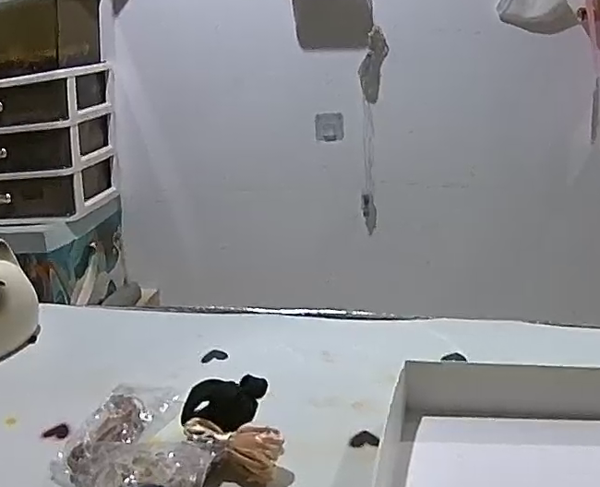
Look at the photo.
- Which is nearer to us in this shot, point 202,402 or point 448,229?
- point 202,402
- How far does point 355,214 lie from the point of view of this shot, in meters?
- ~1.44 metres
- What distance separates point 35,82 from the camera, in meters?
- ~1.26 metres
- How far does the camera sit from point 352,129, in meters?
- ~1.39 metres
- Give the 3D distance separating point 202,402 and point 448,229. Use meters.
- ~0.93 metres
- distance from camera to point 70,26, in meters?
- ~1.29 metres
